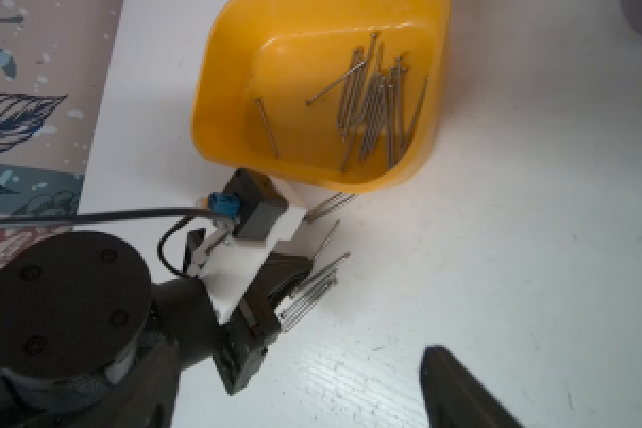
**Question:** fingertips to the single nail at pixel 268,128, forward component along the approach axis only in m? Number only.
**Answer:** 0.284

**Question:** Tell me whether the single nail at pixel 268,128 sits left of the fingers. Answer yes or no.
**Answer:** yes

